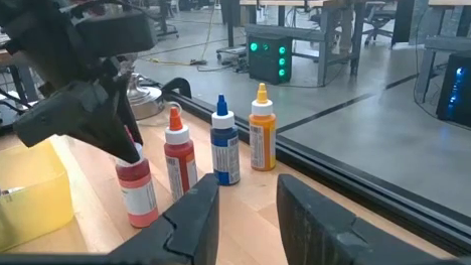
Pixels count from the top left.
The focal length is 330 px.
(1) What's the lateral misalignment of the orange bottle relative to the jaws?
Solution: 5.6 centimeters to the right
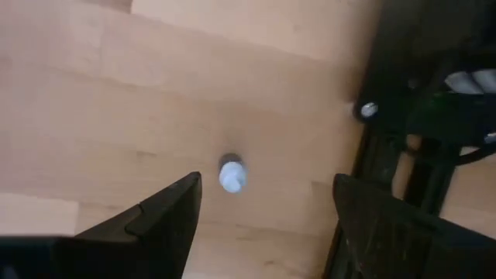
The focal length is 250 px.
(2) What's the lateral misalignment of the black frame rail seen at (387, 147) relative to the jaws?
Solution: 9.9 centimeters to the right
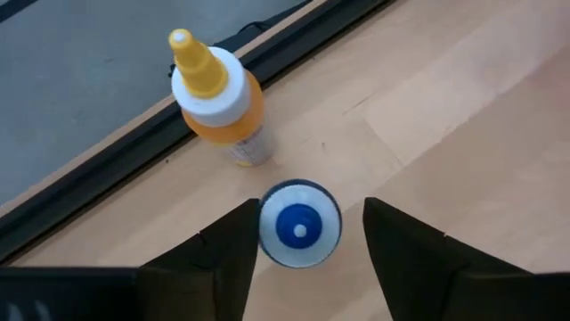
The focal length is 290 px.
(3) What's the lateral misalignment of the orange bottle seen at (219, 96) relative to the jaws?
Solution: 3.4 centimeters to the left
